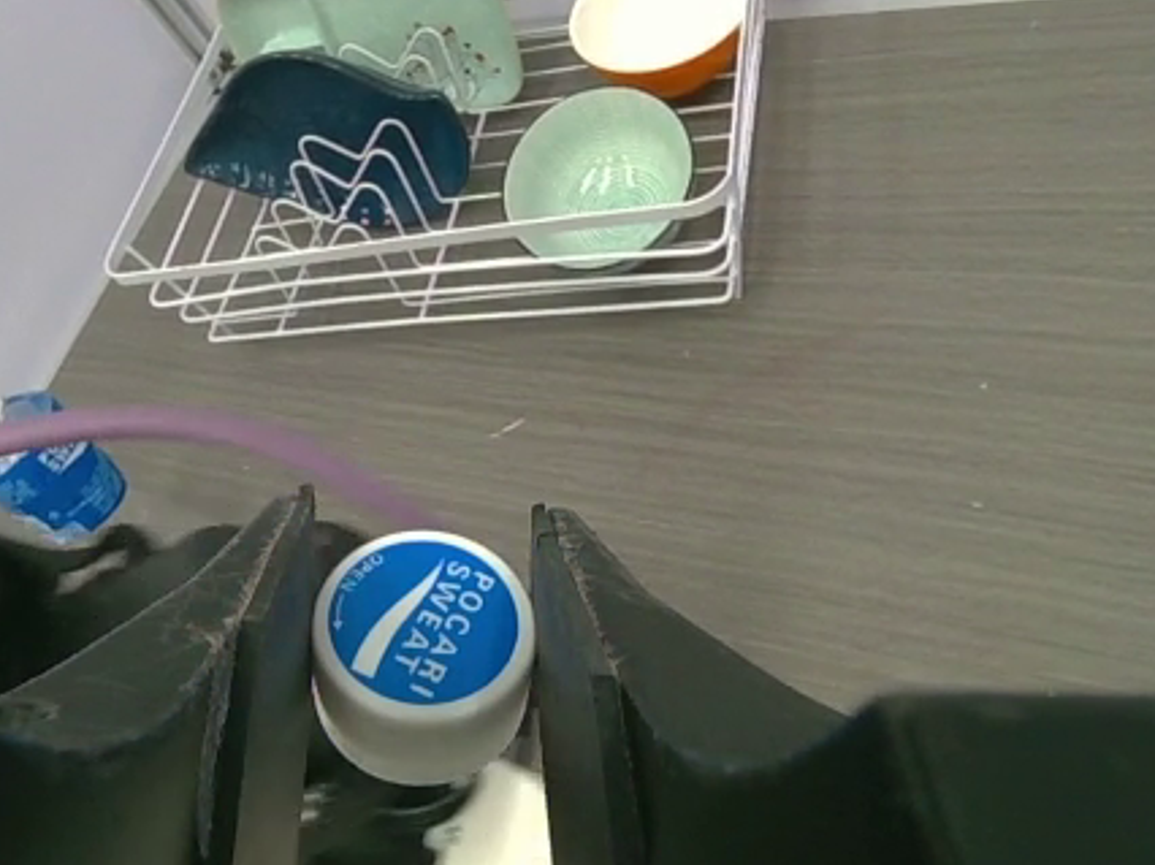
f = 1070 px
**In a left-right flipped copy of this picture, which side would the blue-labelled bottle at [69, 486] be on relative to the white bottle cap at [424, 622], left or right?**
right

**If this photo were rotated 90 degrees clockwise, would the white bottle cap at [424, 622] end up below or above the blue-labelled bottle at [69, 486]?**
below

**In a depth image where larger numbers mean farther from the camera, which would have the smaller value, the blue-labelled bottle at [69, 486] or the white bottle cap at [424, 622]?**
the white bottle cap

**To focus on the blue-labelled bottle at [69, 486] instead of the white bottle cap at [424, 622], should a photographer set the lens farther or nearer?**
farther

